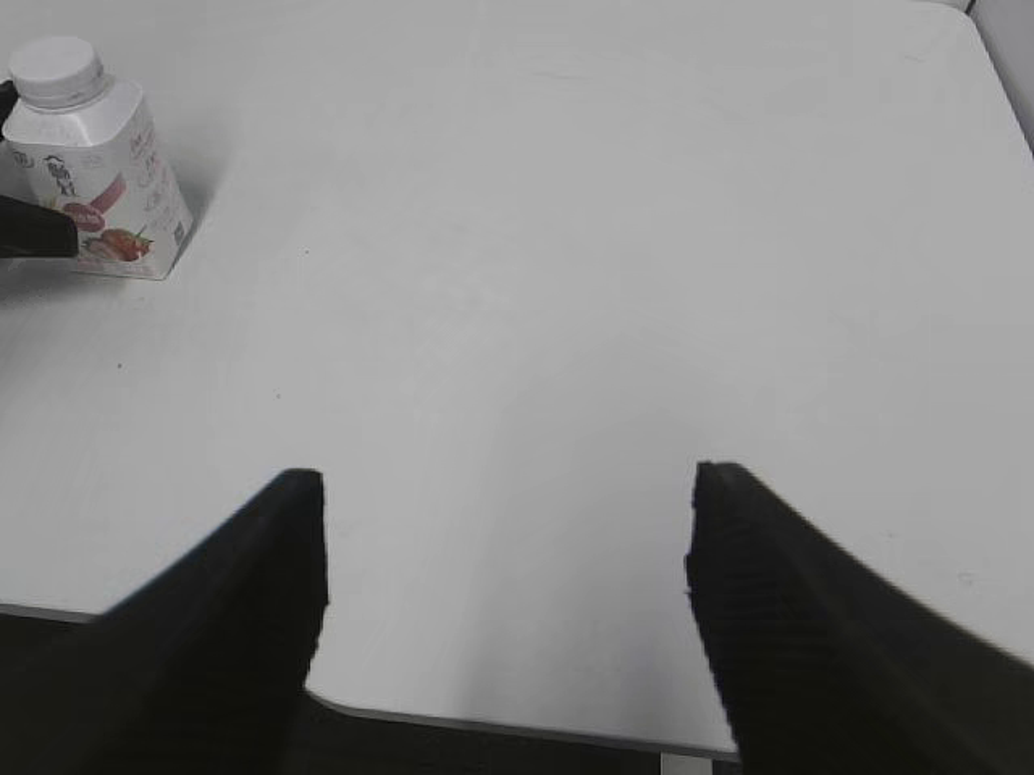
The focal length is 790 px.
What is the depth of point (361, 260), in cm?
47.0
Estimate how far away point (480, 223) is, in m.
0.49
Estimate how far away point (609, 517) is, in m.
0.38
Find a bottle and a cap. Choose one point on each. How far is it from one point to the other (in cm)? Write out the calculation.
Bottle: pixel (81, 128), depth: about 37.8 cm
Cap: pixel (55, 71), depth: about 36.7 cm
Offset in the image plane: about 2.4 cm
Depth offset = 37.8 - 36.7 = 1.1 cm
Straight-line distance = sqrt(offset in the image plane^2 + depth offset^2) = sqrt(2.4^2 + 1.1^2) = 2.6 cm
